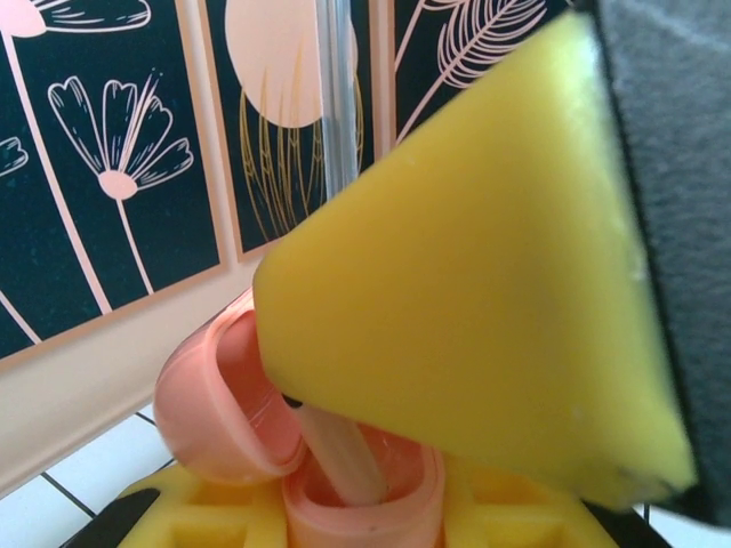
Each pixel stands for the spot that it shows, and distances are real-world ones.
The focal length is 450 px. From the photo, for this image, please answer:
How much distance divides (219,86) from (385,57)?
267 mm

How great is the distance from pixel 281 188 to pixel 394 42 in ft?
0.918

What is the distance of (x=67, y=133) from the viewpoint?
43.5 centimetres

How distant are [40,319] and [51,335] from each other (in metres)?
0.021

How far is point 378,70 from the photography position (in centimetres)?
70.8

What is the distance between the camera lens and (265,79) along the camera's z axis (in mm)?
633

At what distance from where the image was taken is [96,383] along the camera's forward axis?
0.505 metres

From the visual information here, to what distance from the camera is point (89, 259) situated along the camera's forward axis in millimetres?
475

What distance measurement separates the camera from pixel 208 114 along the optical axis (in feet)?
1.856

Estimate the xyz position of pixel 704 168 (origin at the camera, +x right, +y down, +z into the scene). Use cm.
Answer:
(2.2, -0.7, 2.8)

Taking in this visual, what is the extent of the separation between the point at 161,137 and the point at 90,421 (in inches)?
13.05

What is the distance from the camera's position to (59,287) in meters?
0.455

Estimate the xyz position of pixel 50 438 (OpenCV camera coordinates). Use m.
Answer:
(-0.328, 0.171, 0.470)

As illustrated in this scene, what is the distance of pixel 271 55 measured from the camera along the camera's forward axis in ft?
2.082

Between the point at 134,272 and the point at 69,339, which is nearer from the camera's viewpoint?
the point at 69,339

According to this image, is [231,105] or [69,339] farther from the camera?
[231,105]

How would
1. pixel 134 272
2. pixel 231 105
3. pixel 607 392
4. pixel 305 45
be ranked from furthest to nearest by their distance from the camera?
pixel 305 45 → pixel 231 105 → pixel 134 272 → pixel 607 392

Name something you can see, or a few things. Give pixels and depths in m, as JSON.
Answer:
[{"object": "open salmon-pink charging case", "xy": [216, 400], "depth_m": 0.049}, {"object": "salmon-pink earbud", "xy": [343, 457], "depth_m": 0.053}]
